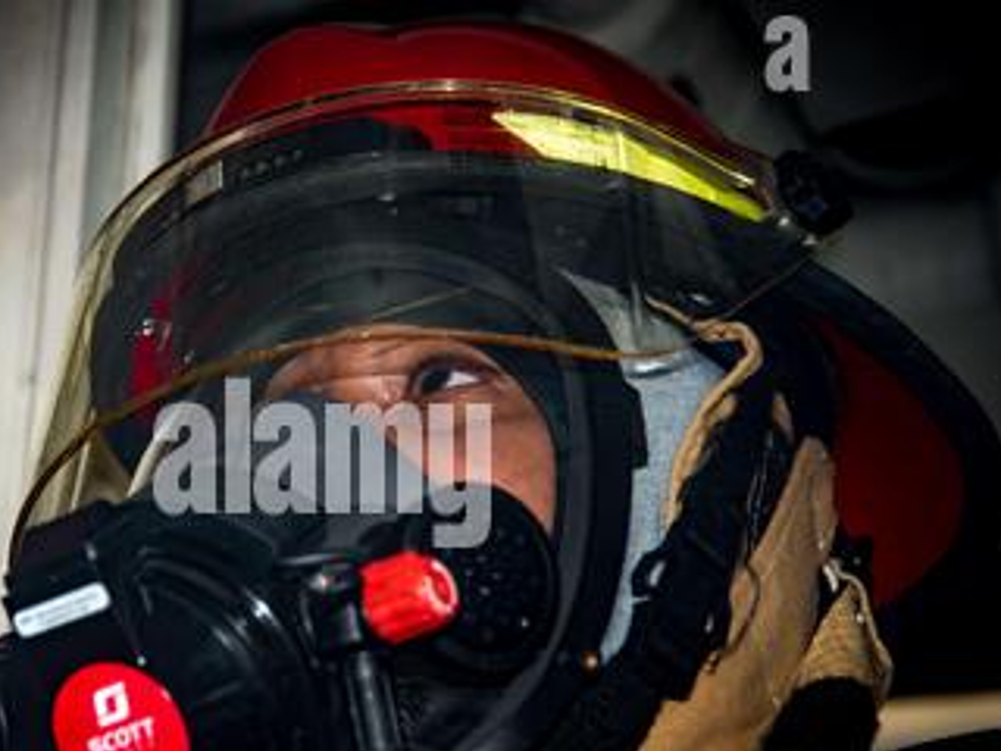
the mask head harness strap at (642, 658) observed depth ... 0.570 meters.
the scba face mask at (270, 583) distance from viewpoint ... 0.525 meters.
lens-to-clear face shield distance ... 0.618 meters.
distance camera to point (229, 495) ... 0.562 meters.
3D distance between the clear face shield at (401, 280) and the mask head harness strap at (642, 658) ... 0.165 meters.
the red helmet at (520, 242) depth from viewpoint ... 0.618 meters.
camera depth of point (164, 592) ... 0.521 meters.
